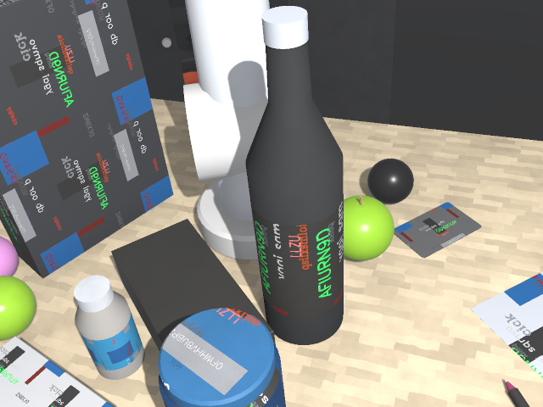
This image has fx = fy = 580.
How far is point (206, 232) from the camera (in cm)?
63.7
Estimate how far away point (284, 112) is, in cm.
40.6
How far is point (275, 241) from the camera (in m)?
0.462
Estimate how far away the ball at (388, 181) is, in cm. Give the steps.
Physical span ≈ 5.1 cm
Opposite edges: (367, 181), (413, 181)
Span in pixels = 413 - 367 = 46 px
Distance = focal length · physical span / span in pixels = 580 · 5.1 / 46 = 64.3 cm
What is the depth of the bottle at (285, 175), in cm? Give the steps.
Physical span ≈ 7.3 cm
Opposite edges: (247, 175), (343, 175)
Span in pixels = 343 - 247 = 96 px
Distance = focal length · physical span / span in pixels = 580 · 7.3 / 96 = 44.1 cm
